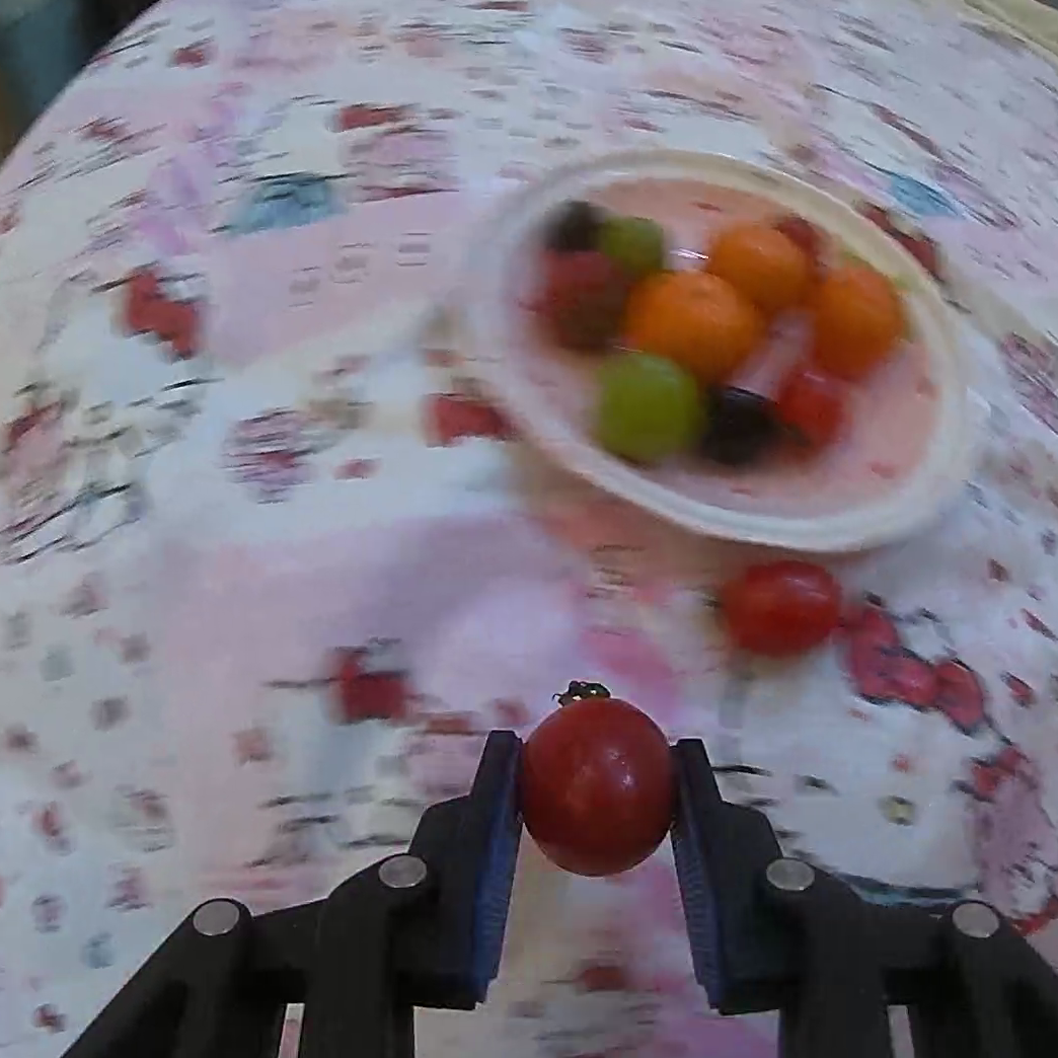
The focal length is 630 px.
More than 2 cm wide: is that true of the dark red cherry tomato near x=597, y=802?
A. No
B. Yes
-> B. Yes
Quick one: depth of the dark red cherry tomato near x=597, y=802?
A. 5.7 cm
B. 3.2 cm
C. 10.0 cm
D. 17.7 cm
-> C. 10.0 cm
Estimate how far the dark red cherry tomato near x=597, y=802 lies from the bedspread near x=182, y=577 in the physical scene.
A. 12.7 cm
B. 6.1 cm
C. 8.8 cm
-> A. 12.7 cm
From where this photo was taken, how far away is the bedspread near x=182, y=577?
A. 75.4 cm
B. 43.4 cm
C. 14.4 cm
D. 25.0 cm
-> C. 14.4 cm
